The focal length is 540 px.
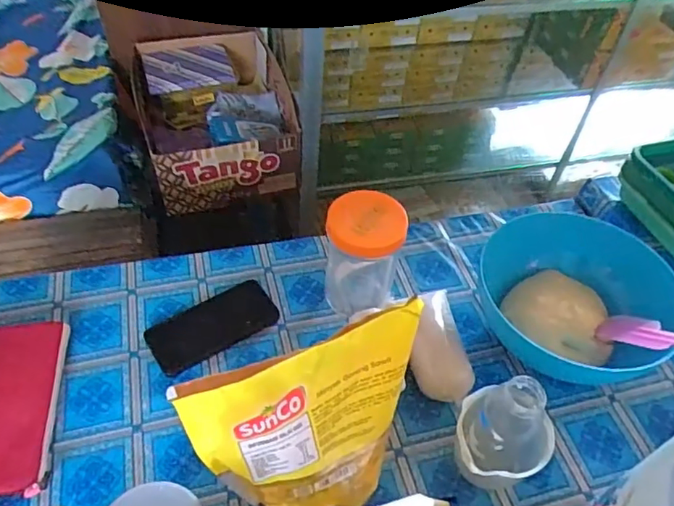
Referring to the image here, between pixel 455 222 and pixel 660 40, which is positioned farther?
pixel 660 40

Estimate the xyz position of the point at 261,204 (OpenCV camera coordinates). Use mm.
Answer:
(-170, -109, 1234)

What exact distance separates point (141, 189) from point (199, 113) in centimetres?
22.7

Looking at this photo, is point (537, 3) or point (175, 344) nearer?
point (175, 344)

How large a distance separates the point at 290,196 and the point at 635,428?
81.8cm

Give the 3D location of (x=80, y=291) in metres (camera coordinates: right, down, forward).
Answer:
(-0.343, 0.052, 0.727)

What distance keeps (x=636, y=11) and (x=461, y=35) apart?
38.8 centimetres

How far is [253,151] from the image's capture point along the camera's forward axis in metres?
1.109

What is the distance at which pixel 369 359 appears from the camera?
0.440 metres

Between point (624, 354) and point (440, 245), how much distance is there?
289 millimetres

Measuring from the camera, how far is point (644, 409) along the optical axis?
67.6cm

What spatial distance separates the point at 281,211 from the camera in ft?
4.152

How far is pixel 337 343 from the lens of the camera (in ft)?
1.355

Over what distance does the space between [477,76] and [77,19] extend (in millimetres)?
1079

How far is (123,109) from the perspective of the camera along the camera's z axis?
4.066 feet

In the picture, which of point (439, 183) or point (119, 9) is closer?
point (119, 9)

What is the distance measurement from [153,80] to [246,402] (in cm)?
105.9

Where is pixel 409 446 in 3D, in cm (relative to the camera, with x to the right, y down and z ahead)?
(8.3, 22.3, 62.9)

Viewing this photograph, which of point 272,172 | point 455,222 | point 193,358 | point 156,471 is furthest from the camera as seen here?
point 272,172

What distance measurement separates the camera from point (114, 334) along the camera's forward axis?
2.269ft

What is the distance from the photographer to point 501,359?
2.325ft

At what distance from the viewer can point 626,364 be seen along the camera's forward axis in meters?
0.672

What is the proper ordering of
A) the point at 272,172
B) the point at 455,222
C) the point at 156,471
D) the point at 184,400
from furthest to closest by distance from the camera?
1. the point at 272,172
2. the point at 455,222
3. the point at 156,471
4. the point at 184,400
